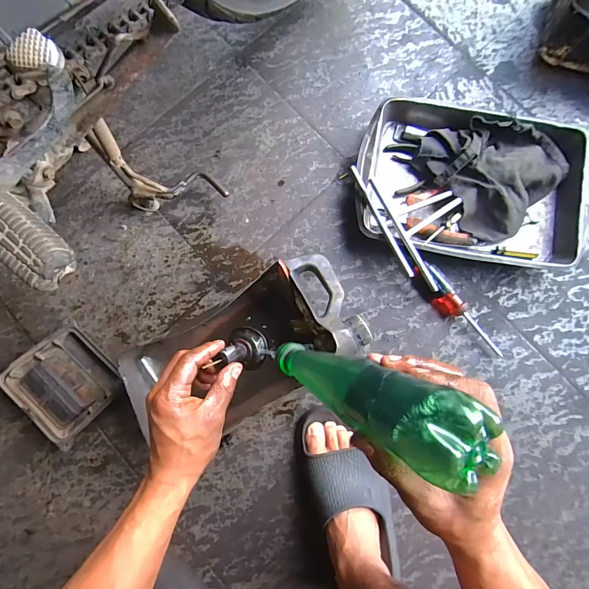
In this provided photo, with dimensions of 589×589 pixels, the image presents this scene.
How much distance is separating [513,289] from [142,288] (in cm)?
60.2

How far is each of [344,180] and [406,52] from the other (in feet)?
0.88

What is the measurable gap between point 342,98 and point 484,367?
0.51 meters

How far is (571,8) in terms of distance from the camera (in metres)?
0.52

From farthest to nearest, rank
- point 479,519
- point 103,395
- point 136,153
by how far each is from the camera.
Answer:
point 136,153
point 103,395
point 479,519

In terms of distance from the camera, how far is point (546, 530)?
49.5 centimetres

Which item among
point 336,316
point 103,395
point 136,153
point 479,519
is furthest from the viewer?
point 136,153

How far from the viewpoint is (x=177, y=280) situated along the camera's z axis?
1.852 feet

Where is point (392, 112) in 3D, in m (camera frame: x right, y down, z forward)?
(0.165, -0.306, 0.570)

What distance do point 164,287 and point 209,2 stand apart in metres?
0.41

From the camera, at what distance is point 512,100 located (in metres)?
0.59

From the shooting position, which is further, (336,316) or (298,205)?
(298,205)

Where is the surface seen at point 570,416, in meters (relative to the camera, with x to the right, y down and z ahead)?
(0.419, 0.185, 0.516)

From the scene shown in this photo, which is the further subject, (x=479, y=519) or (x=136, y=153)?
(x=136, y=153)

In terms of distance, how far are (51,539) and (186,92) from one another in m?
0.76

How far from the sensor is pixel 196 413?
33.0cm

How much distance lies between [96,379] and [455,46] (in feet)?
2.75

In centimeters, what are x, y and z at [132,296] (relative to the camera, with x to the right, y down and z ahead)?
(-26.7, 0.3, 56.0)

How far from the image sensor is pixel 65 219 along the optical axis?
0.58 m

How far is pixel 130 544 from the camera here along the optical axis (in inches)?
11.24

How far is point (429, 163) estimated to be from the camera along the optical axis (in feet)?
1.82

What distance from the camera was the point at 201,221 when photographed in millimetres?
576

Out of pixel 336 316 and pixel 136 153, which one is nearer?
pixel 336 316
